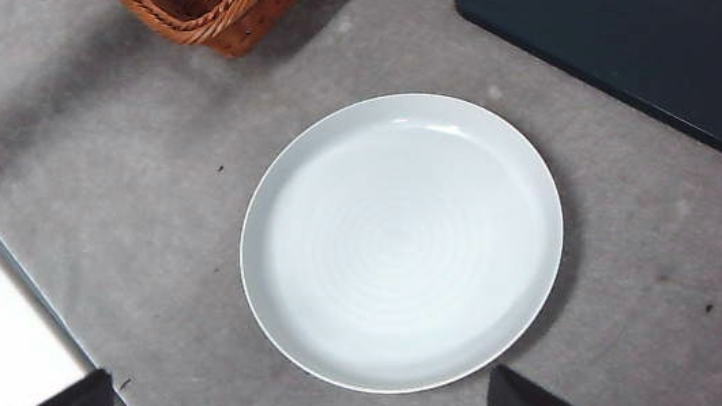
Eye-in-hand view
required lateral move for the white plate seen at (402, 243): right
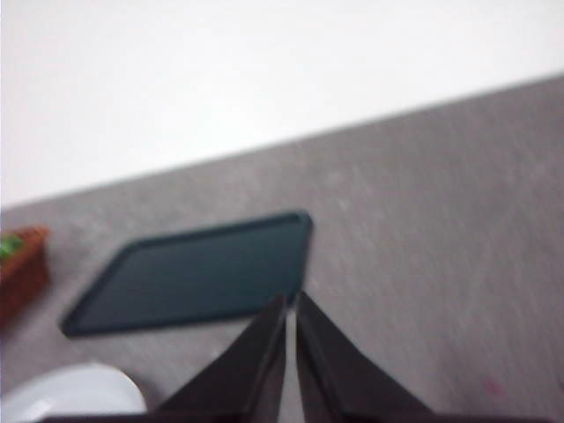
required lateral move for the dark flat tray seen at (195, 274): left
